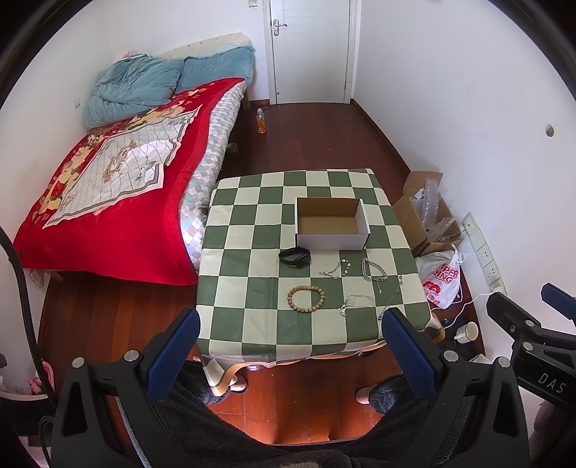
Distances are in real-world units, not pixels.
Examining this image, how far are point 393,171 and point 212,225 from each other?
135.7cm

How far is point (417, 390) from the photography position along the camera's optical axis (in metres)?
0.065

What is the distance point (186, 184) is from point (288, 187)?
1.137 ft

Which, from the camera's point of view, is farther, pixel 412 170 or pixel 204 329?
pixel 412 170

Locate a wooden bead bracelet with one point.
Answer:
(306, 298)

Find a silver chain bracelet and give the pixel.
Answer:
(374, 271)

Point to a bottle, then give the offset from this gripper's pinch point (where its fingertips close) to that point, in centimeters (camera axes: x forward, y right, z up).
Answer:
(262,121), offset (153.2, -23.1, 107.2)

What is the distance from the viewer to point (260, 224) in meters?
0.607

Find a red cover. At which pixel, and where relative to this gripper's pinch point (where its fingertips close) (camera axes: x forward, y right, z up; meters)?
(120, 234), offset (0.455, -0.570, 0.068)

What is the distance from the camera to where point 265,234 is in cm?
58.7

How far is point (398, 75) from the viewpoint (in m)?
1.106

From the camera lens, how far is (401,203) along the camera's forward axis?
3.350ft

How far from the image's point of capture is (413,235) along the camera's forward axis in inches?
36.88

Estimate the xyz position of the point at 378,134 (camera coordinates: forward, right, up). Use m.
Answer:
(1.673, 0.794, 0.973)

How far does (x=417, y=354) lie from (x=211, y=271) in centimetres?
52.2

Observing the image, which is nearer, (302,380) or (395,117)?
(302,380)

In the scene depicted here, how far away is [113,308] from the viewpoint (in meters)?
0.882

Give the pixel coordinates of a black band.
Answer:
(294, 257)

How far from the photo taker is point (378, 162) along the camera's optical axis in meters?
1.480

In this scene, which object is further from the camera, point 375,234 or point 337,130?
point 337,130

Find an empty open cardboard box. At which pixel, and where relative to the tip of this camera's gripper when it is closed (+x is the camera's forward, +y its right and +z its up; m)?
[332,223], offset (0.471, 0.119, 0.093)

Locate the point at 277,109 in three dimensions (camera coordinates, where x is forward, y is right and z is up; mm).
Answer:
(2050, -133, 1439)

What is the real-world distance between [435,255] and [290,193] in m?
0.720
